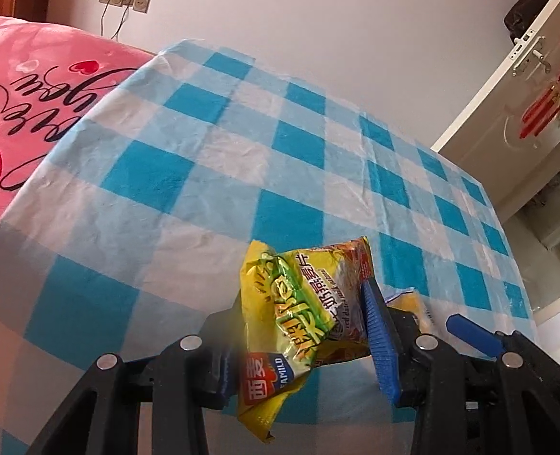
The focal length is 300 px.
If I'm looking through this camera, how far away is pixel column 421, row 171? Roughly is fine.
It's roughly 0.39 m from the lens.
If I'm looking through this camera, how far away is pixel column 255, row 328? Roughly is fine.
It's roughly 0.10 m from the lens.
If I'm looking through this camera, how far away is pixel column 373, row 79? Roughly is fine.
It's roughly 1.24 m from the lens.
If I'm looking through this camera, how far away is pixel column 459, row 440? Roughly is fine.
It's roughly 0.04 m from the lens.
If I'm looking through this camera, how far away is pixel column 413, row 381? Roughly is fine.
It's roughly 0.06 m from the lens.
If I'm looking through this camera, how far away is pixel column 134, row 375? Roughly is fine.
It's roughly 0.07 m from the lens.
